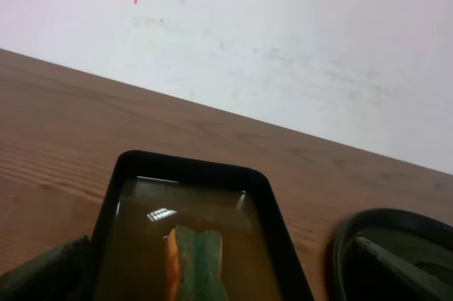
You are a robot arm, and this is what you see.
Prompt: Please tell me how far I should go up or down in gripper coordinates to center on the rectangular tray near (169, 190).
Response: 0.124 meters down

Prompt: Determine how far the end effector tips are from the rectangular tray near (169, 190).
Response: around 0.262 meters

